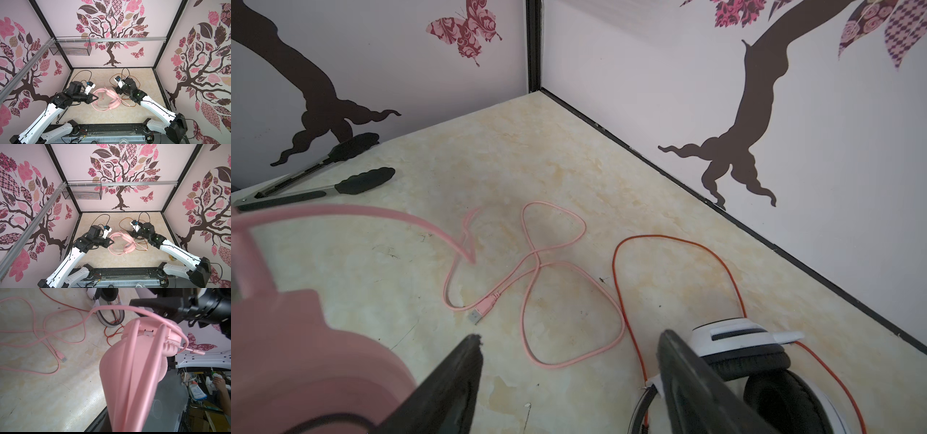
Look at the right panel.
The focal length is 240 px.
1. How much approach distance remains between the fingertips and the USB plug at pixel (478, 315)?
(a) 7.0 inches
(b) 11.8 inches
a
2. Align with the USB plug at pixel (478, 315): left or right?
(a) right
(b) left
b
